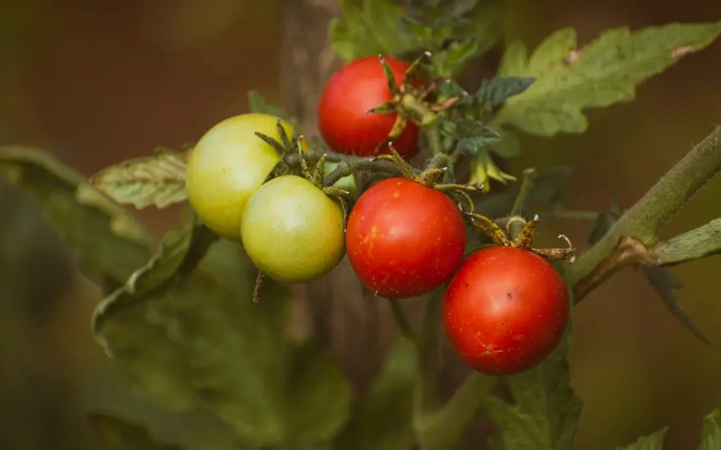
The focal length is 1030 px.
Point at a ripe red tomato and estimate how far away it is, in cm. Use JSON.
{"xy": [505, 309], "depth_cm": 22.7}
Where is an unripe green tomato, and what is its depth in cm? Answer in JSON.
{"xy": [230, 170], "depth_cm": 24.1}
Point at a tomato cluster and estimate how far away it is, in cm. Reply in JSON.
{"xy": [376, 225], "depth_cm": 22.5}
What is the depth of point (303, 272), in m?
0.234
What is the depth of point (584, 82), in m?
0.267
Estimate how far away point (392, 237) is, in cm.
22.4
